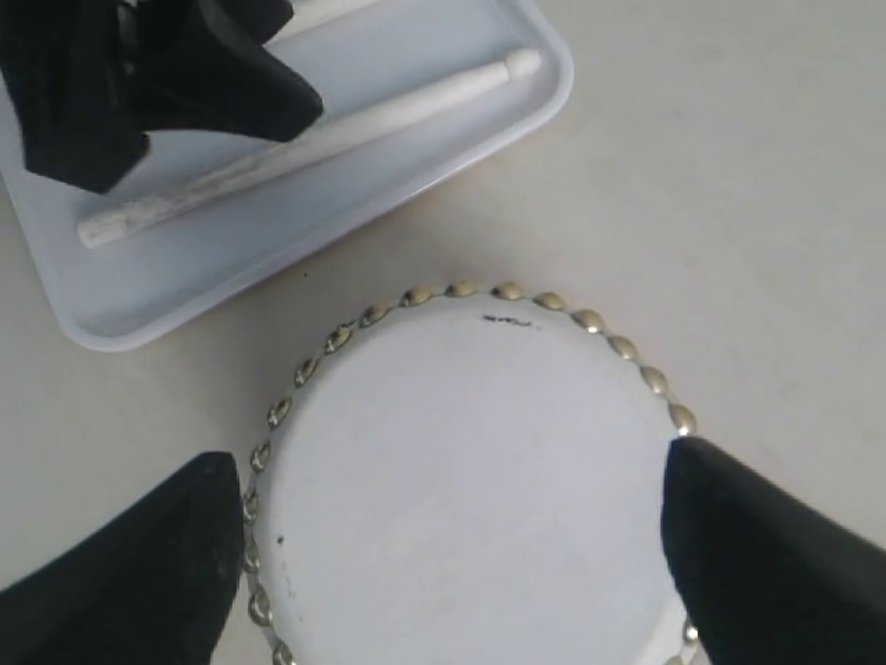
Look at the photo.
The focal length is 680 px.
If I want the jaws centered on the drum vertically in the wrist view, how far up or down do I go?
Answer:
Looks like 3.0 centimeters down.
I need the approach-axis distance from the fingertips to the drum.
Answer:
4.1 centimeters from the fingertips.
Required end-effector translation to the drumstick at pixel (x=392, y=117)?
Answer:
About 2.2 centimeters left, 4.3 centimeters up and 24.1 centimeters forward.
Distance of the tray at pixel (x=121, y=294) from the gripper fingertips?
Answer:
It's 24.7 centimeters.
To get my fingers lined up with the drum, which way and how far do I move sideways?
Answer:
Probably 0.2 centimeters right.
